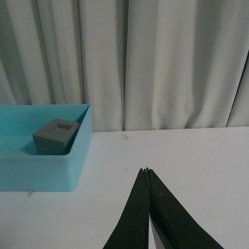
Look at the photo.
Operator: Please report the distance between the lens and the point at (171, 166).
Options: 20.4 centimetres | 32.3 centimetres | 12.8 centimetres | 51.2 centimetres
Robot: 51.2 centimetres
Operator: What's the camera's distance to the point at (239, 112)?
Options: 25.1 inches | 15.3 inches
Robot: 25.1 inches
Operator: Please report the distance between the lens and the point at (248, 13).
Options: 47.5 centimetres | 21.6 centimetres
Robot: 47.5 centimetres
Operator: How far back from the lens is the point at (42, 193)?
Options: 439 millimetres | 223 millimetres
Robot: 439 millimetres
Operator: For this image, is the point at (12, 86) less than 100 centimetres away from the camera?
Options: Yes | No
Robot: Yes
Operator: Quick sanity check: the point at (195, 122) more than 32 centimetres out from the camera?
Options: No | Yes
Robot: Yes
